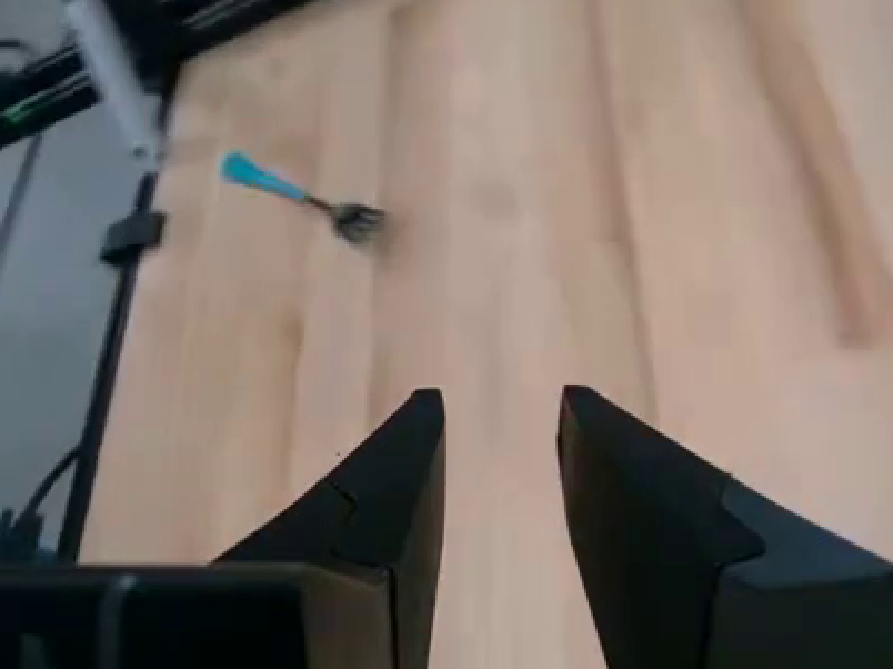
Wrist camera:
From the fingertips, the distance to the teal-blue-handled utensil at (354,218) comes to 31.3 cm.
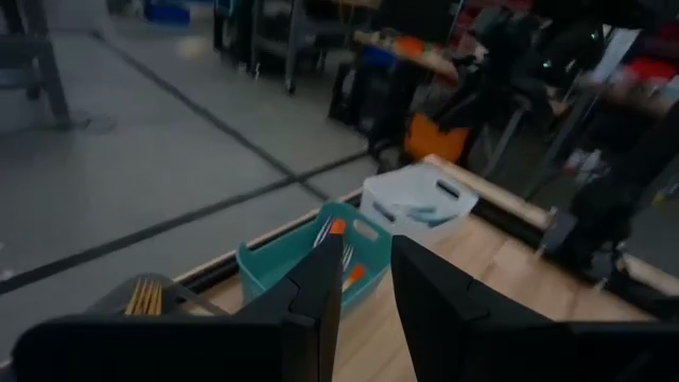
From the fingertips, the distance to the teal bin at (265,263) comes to 38.8 cm.
